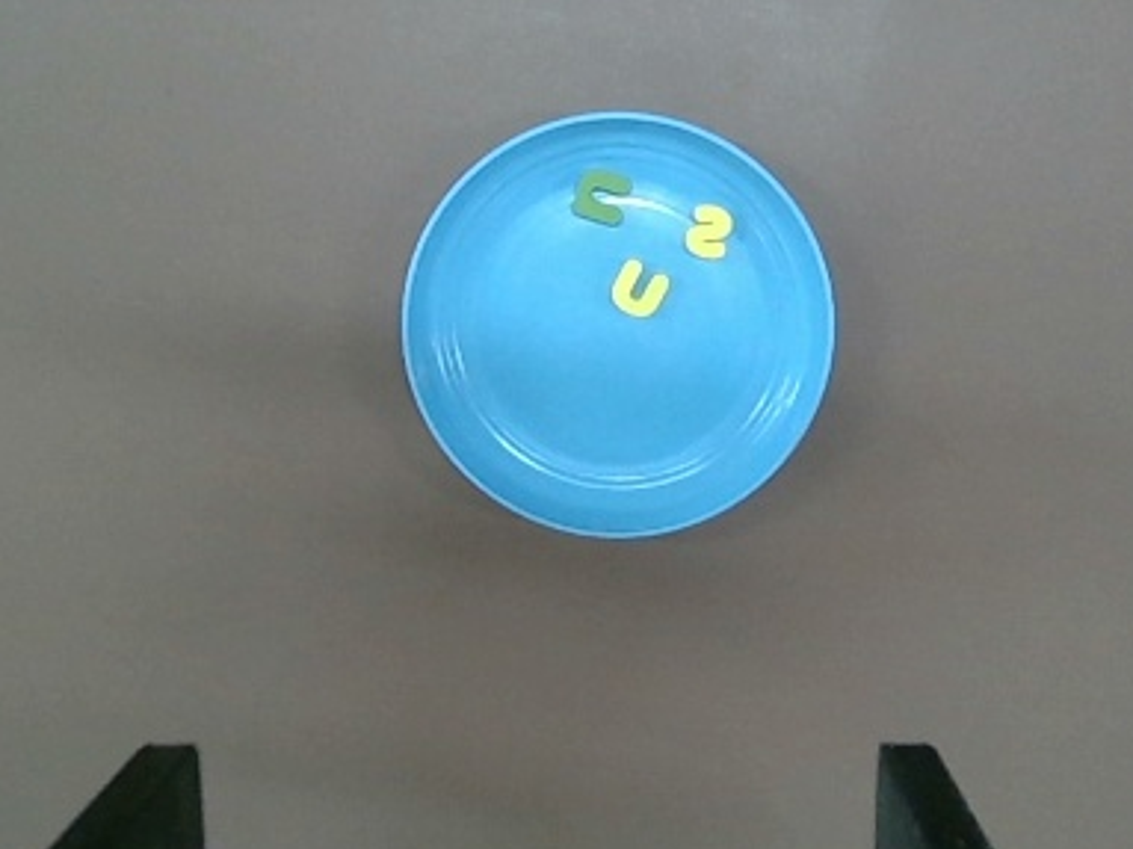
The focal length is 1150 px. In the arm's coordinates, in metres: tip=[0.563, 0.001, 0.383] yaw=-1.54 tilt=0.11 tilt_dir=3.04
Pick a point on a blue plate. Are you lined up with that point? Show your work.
Blue plate: pixel (616, 300)
Going straight down, the gripper lands at: (604, 307)
Error right in the picture: about 0.006 m
Error up in the picture: about 0.004 m
Picture right, in the arm's axes = (cos(yaw), sin(yaw)) = (cos(-1.54), sin(-1.54)) = (0.031, -1.000)
Picture up, in the arm's axes = (-sin(yaw), cos(yaw)) = (1.000, 0.031)
Move = error right * picture right + error up * picture up = 0.006 * (0.031, -1.000) + 0.004 * (1.000, 0.031) = (0.004, -0.006) m
Goal = tip + move = (0.563, 0.001) + (0.004, -0.006) = (0.567, -0.005) m
Length of the move = sqrt(0.004^2 + (-0.006)^2) = 0.007 m
Lined up (within 0.02 m)? 0.007 < 0.02, so yes
